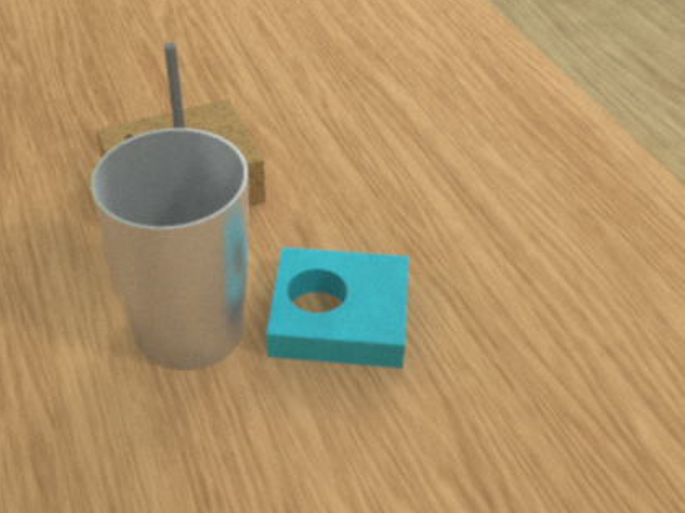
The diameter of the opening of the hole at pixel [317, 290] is 3.4 cm.
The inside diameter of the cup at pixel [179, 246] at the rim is 7.5 cm.
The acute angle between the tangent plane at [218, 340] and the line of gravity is 6 degrees.
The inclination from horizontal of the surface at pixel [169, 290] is 87 degrees.
